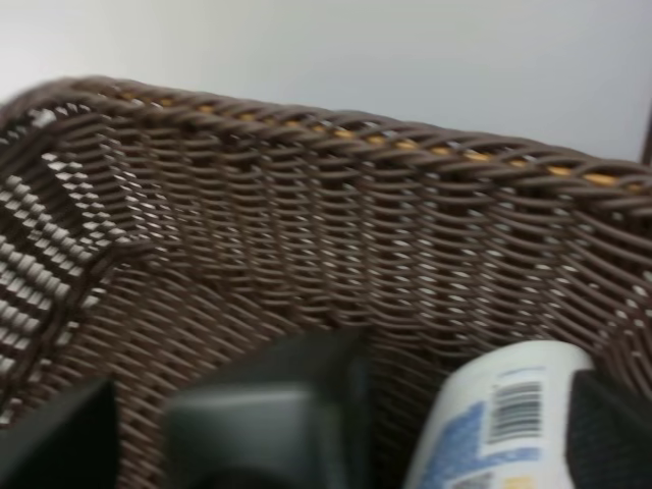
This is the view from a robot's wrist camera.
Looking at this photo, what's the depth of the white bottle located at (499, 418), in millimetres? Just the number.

169

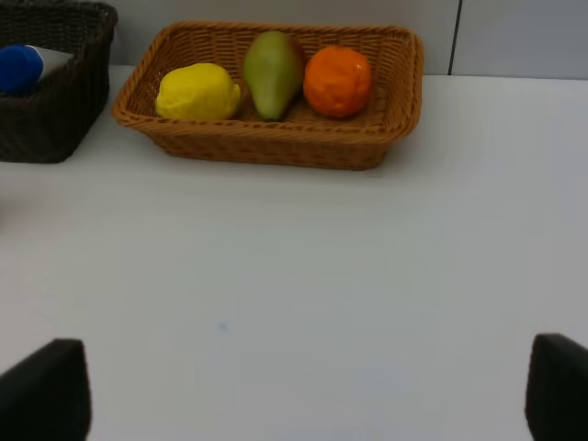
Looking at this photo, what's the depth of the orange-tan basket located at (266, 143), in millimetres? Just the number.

539

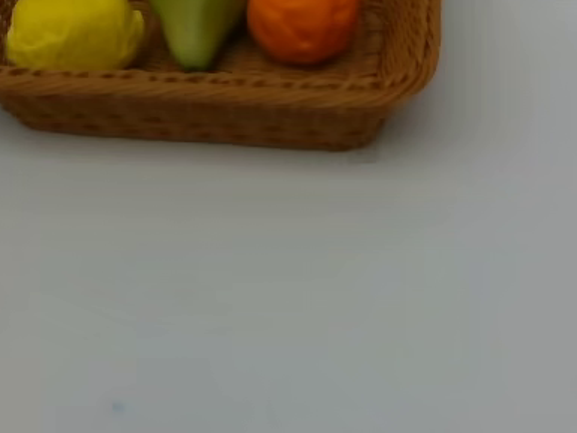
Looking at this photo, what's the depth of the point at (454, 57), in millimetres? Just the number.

631

